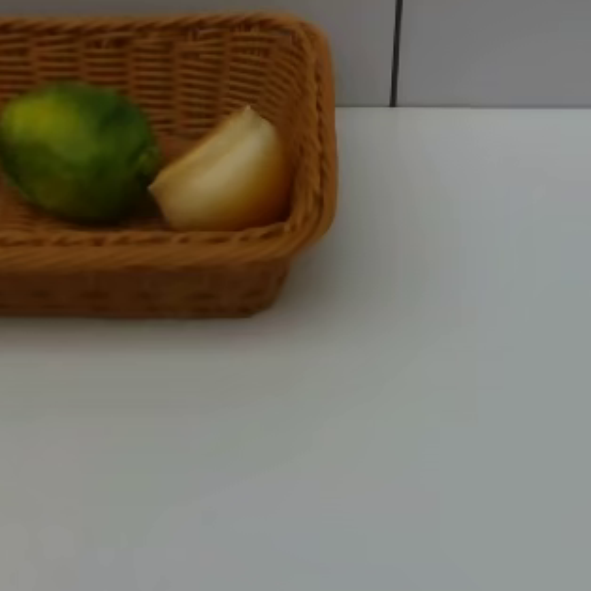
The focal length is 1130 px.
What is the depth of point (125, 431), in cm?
49.8
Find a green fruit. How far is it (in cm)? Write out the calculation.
Position in the image: (76, 147)
Edge pixels: (2, 112), (147, 184)
Size in pixels = √((147 - 2)² + (184 - 112)²) = 162 px
Actual size ≈ 7.5 cm
Distance from the camera = focal length · actual size / size in pixels = 1130 · 7.5 / 162 = 52.3 cm
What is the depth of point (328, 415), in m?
0.505
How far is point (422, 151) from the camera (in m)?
0.654
